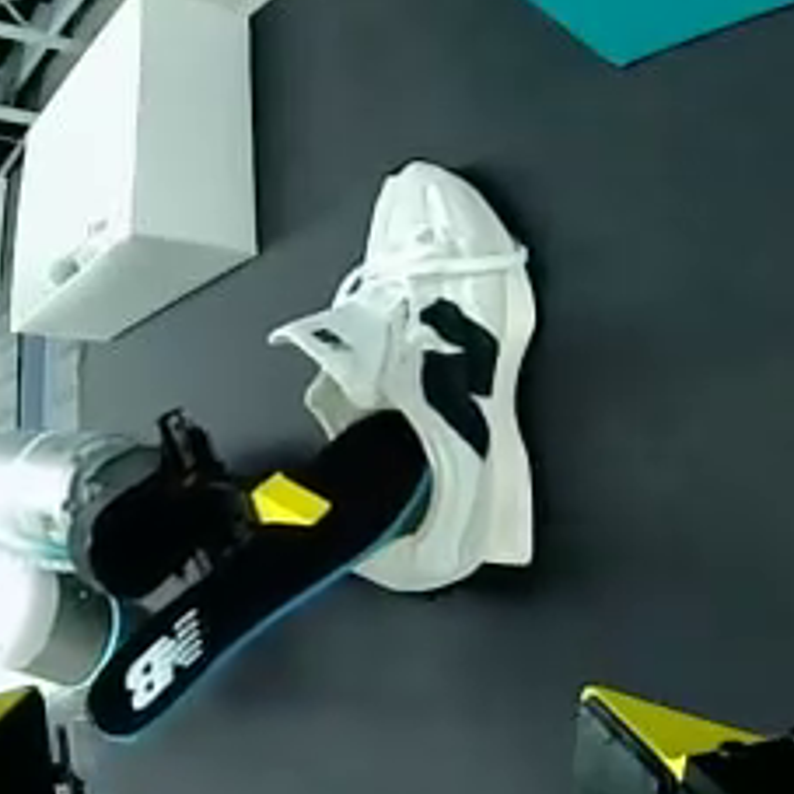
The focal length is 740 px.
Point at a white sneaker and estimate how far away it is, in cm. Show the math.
Location: (421, 341)
Edges: (310, 407), (526, 348)
Apparent size = √((526 − 310)² + (407 − 348)²) = 224 px
Real size ≈ 14.3 cm
Distance = focal length × real size ÷ apparent size = 740 × 14.3 ÷ 224 = 47.2 cm
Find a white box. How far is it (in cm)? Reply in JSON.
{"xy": [134, 211], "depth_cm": 62.2}
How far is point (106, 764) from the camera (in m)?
0.986
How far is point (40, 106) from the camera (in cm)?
394.2
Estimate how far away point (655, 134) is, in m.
0.389
